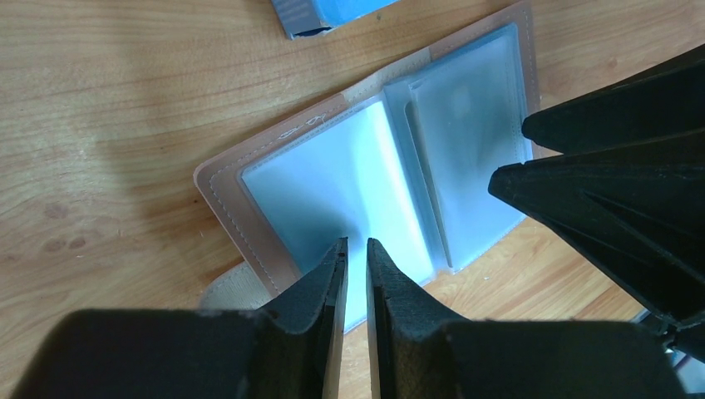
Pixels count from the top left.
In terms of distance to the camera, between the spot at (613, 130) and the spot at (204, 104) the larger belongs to the spot at (613, 130).
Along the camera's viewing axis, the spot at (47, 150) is 4 inches out.
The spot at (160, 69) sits 4 inches from the camera.
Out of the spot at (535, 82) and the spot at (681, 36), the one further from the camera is the spot at (681, 36).
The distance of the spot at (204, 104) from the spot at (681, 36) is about 12 inches.
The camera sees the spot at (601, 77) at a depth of 8 inches.
